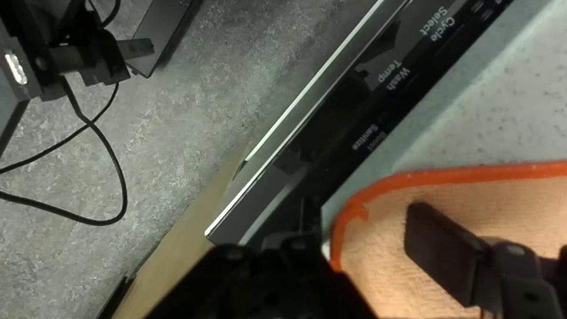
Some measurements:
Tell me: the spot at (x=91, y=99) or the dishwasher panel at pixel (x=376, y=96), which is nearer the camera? Pretty sure it's the dishwasher panel at pixel (x=376, y=96).
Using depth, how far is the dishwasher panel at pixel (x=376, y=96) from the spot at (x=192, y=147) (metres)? Approximately 0.957 m.
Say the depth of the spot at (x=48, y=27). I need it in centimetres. Around 27.2 cm.
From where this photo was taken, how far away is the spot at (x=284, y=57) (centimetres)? Approximately 104.8 cm.
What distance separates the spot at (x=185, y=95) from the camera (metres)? Maybe 1.089 m.
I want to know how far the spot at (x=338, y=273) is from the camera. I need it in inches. The camera is 4.1 in from the spot at (x=338, y=273).
